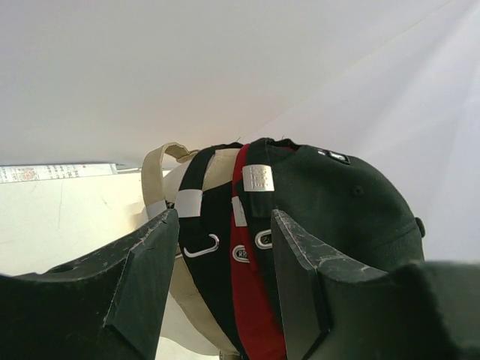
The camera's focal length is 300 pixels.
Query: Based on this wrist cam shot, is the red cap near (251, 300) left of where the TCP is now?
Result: no
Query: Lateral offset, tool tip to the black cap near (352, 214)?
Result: Looks like 9.1 centimetres right.
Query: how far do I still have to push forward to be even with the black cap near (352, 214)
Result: About 3.6 centimetres, forward only.
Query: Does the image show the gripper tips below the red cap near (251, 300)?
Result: No.
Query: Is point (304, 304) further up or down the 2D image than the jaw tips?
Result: In the 2D image, point (304, 304) appears further down.
